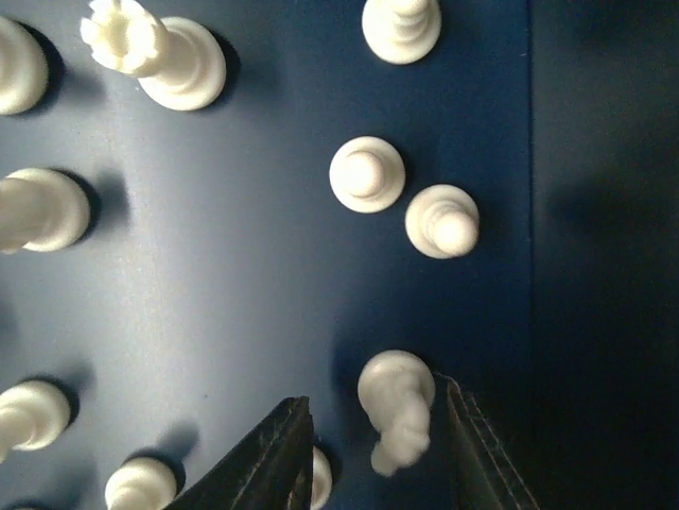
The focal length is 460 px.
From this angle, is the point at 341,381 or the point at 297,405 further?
the point at 341,381

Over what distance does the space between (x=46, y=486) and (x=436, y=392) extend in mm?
99

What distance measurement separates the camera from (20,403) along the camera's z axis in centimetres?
10.8

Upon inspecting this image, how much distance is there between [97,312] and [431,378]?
0.079m

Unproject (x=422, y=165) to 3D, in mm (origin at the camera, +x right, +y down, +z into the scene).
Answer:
(18, -20, 99)

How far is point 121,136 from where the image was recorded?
0.103m

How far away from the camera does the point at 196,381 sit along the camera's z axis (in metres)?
0.111

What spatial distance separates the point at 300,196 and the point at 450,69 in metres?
0.042

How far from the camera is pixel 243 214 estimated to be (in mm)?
104

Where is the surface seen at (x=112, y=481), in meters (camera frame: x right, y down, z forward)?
(-0.053, 0.054, 0.112)

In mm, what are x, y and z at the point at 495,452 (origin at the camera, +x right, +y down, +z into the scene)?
(23, 29, 65)

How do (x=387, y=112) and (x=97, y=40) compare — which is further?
(x=387, y=112)

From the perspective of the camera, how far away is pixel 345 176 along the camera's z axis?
81 millimetres

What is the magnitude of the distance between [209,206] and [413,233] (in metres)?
0.045

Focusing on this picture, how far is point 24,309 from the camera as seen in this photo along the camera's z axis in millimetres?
111

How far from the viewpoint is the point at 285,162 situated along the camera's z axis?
0.331 ft

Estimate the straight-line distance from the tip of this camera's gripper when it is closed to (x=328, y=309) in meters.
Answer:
0.028

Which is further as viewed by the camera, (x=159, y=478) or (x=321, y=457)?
(x=159, y=478)

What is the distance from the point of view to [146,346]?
4.35 inches

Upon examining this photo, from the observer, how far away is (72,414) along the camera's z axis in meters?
0.115

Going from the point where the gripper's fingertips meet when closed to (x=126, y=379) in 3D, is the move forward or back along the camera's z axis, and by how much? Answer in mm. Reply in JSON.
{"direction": "forward", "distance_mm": 18}

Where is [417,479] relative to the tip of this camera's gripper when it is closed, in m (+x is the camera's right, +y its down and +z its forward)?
(0.009, 0.021, 0.017)

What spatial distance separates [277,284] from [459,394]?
0.153 ft

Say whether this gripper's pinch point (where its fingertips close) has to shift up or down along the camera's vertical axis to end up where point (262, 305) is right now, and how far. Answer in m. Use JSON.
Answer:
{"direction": "up", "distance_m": 0.023}
